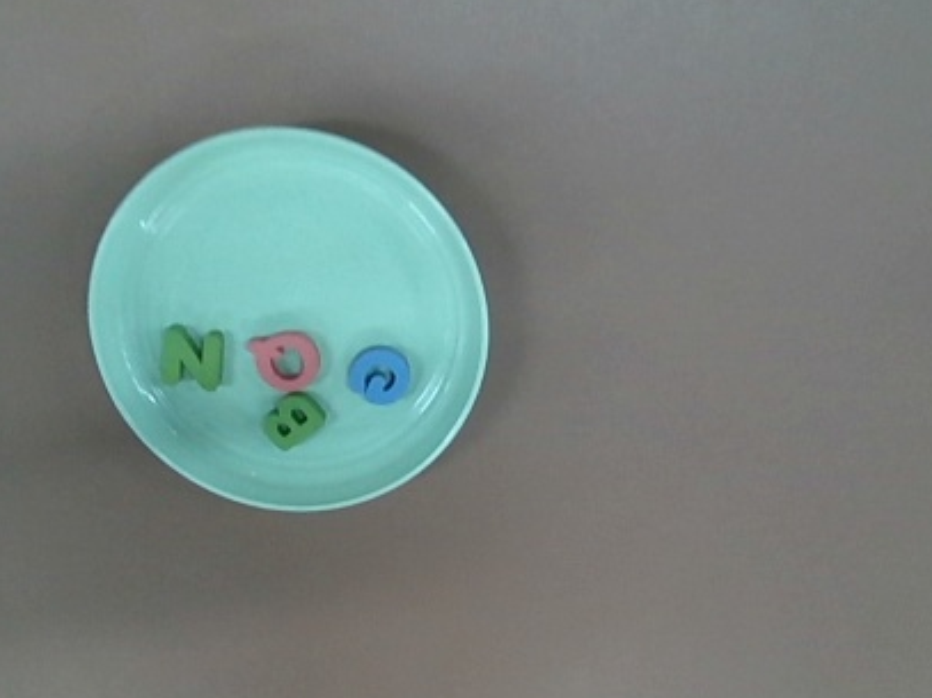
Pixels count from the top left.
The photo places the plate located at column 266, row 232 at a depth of 44.3 cm.
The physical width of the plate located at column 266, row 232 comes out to 19.6 cm.
